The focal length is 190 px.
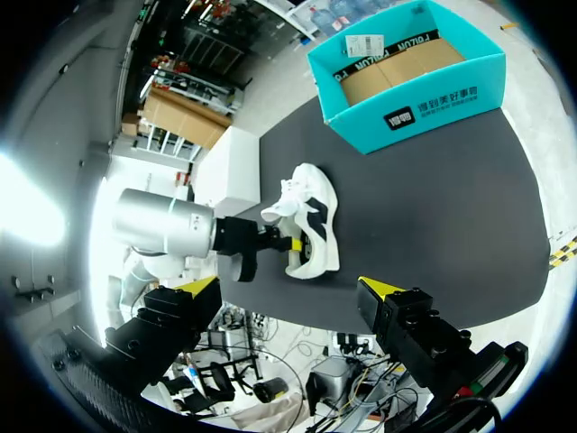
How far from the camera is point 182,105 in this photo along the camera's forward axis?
2.666 meters

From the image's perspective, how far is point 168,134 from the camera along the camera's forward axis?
364.3cm

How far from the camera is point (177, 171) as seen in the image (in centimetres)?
463.6

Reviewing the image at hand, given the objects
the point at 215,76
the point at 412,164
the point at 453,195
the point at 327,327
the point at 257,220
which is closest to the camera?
the point at 453,195

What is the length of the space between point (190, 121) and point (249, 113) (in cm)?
120.0

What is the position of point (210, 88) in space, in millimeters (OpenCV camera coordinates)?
(-1522, -2371, 2867)

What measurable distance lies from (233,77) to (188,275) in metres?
5.101

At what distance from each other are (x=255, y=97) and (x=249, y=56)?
2450mm

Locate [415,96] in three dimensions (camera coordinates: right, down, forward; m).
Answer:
(0.205, -0.191, 0.219)

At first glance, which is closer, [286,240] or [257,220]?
[286,240]

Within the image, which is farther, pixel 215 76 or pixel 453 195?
pixel 215 76

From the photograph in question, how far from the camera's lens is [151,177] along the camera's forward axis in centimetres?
406.7

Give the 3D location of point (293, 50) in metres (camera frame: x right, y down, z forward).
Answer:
(0.055, -2.602, 2.258)

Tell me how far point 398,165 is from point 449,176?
0.382 feet

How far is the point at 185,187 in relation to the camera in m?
1.703

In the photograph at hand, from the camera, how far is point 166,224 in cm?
25.2

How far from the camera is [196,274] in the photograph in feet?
11.273

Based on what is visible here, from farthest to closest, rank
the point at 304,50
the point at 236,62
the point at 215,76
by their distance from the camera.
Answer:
the point at 236,62
the point at 215,76
the point at 304,50

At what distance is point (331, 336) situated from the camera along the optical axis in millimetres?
1077

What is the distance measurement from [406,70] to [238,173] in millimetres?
628

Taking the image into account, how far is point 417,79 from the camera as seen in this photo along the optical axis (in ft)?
0.611

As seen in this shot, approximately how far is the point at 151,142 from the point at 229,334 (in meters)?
5.132
